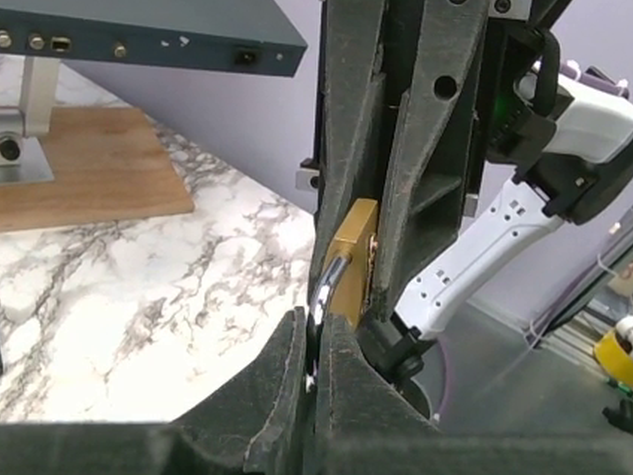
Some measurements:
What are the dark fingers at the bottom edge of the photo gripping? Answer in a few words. A padlock's silvery shackle
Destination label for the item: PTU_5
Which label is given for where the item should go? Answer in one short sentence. The item should go to PTU_5.
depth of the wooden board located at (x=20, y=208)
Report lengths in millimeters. ~715 millimetres
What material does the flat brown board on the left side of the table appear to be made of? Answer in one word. Wood
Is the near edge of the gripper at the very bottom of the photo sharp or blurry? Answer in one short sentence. The near edge of the gripper at the very bottom is blurry.
